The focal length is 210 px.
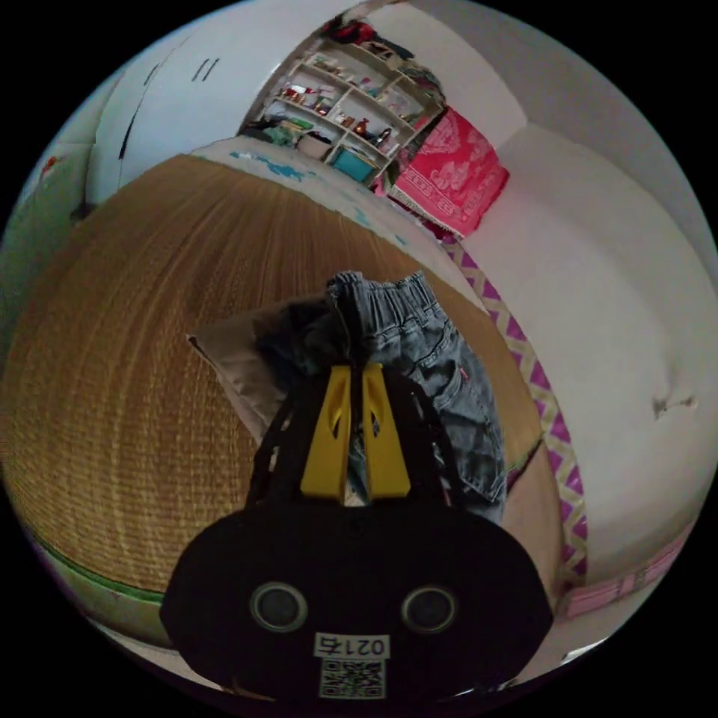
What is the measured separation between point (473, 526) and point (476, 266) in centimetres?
210.2

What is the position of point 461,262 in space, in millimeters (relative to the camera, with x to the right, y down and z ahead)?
(977, -966, 1718)

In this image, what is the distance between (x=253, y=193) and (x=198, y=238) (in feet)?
0.779

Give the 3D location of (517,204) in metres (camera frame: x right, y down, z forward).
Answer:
(1.525, -1.534, 1.303)

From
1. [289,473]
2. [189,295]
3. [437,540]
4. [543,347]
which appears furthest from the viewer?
[543,347]

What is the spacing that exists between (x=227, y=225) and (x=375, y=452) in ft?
1.142

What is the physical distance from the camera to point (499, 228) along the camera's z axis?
57.65 inches

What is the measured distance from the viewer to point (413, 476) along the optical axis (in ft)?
0.204

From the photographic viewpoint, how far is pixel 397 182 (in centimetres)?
135.5

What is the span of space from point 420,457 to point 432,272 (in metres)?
0.985

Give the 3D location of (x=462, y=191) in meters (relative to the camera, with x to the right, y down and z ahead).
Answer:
(0.959, -1.600, 1.403)

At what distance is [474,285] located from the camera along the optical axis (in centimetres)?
159.9

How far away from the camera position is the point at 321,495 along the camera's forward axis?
0.058 metres

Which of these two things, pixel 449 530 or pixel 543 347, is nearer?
pixel 449 530

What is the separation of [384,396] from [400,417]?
0.53 inches

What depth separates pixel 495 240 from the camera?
4.907 ft

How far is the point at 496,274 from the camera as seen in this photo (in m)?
1.479

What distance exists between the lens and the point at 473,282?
1.614 metres

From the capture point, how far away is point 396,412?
0.085 metres

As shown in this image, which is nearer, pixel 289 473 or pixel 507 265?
pixel 289 473

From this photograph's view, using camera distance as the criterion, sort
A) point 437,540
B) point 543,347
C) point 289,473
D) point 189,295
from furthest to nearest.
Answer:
point 543,347, point 189,295, point 289,473, point 437,540

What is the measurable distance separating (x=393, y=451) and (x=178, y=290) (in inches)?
9.11

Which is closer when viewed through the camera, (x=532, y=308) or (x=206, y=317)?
(x=206, y=317)
